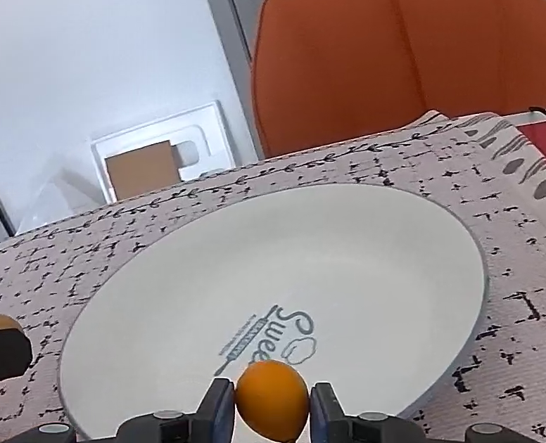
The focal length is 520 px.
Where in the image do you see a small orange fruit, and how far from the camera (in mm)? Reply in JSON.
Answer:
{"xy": [272, 399], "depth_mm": 126}

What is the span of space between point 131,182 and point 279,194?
4.913ft

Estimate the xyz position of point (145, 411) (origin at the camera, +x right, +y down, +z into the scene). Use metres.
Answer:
(-0.060, 0.087, 0.228)

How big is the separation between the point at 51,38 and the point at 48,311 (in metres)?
1.523

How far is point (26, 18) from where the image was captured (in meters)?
1.545

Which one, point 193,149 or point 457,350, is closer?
point 457,350

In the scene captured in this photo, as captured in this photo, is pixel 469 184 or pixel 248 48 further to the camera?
pixel 248 48

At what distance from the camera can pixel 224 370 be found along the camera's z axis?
25.0cm

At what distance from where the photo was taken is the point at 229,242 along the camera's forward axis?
12.52 inches

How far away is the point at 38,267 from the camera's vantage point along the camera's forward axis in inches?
17.10

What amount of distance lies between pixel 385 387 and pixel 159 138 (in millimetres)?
1600

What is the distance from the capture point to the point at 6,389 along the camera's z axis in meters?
0.286

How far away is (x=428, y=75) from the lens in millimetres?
715

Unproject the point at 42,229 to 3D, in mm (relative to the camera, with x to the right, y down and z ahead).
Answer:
(-242, 5, 516)

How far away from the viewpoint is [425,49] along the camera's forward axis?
0.706 metres

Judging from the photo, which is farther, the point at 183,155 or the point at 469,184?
the point at 183,155

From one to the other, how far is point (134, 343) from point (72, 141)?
1641 mm

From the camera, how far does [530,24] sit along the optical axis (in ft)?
2.077
